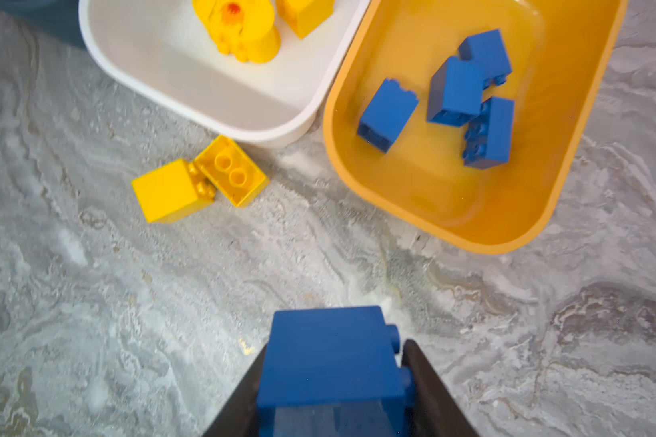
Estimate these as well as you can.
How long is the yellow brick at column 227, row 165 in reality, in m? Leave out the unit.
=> 0.050
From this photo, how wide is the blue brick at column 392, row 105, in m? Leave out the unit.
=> 0.031
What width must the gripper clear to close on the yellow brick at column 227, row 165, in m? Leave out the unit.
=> 0.032
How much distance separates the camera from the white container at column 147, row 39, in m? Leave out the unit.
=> 0.213
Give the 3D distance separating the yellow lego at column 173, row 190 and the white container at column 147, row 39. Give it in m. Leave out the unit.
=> 0.118
